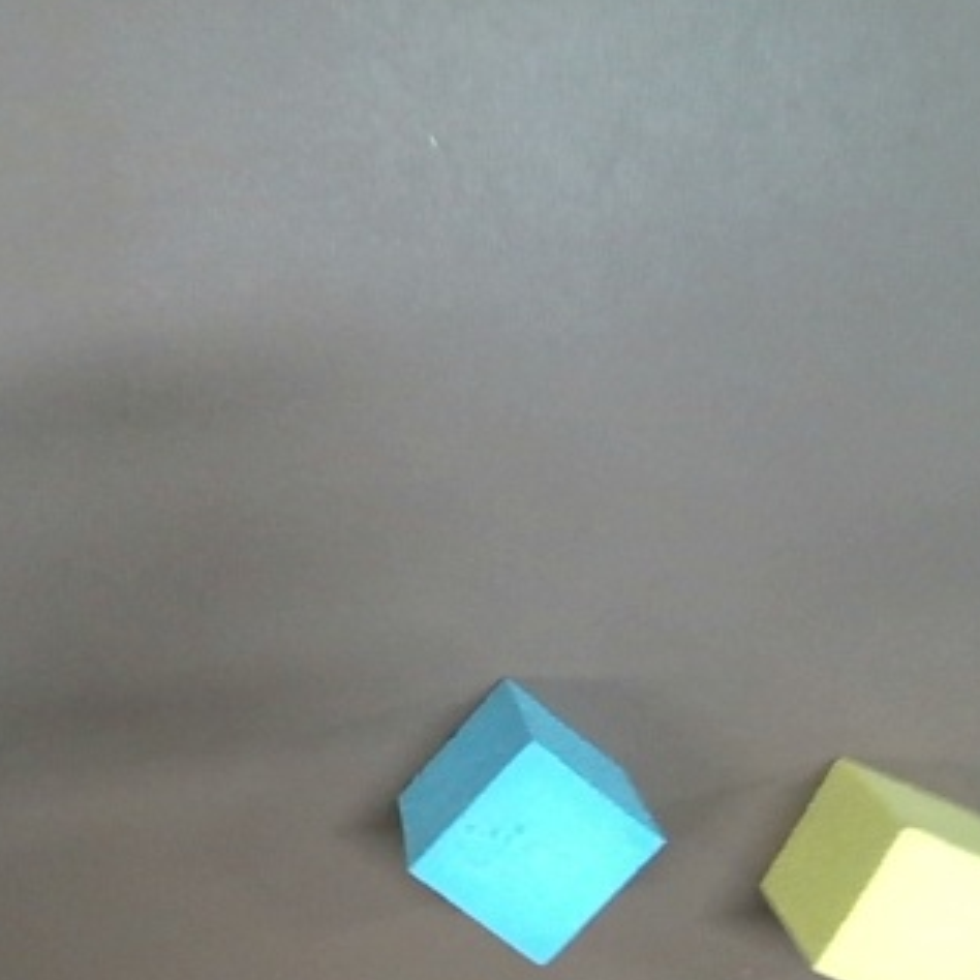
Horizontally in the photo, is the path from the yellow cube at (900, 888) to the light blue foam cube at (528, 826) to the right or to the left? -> left
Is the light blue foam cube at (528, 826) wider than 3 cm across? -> yep
